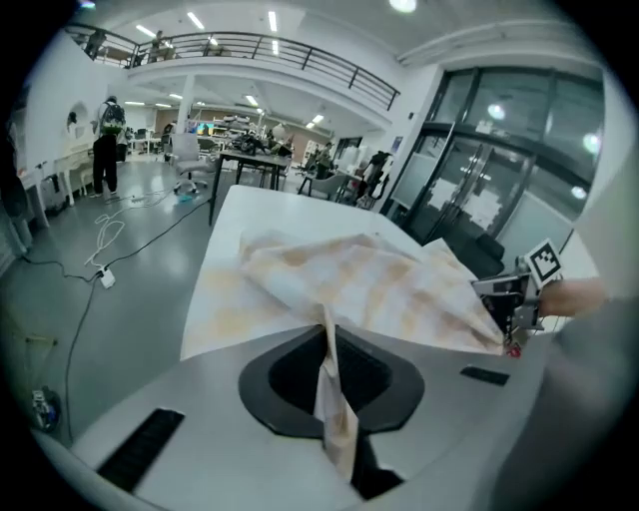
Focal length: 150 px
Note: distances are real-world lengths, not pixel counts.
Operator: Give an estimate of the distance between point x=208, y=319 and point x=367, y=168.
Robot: 4109 mm
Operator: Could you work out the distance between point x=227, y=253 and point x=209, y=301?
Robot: 86 mm
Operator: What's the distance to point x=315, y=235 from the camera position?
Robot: 347 mm
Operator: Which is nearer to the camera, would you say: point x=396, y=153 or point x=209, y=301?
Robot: Point x=209, y=301
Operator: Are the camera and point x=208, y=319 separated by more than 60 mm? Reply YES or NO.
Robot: YES
